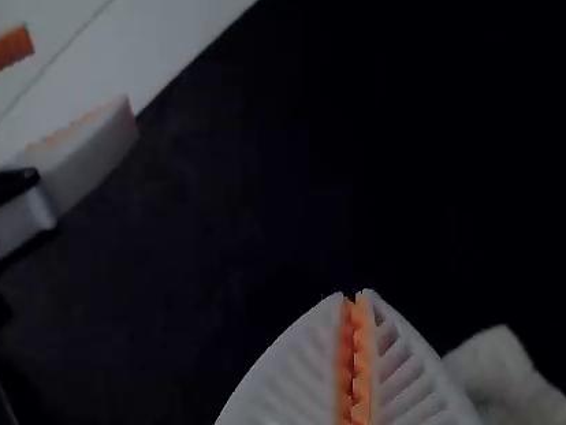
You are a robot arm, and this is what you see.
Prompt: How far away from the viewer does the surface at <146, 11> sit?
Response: I'd say 0.560 m.

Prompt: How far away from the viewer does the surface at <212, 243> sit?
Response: I'd say 0.379 m.

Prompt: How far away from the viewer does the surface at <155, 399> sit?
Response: I'd say 0.348 m.

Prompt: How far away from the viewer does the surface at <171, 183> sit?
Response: I'd say 0.421 m.

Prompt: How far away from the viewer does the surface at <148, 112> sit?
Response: I'd say 0.470 m.

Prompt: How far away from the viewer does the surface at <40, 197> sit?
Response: I'd say 0.187 m.

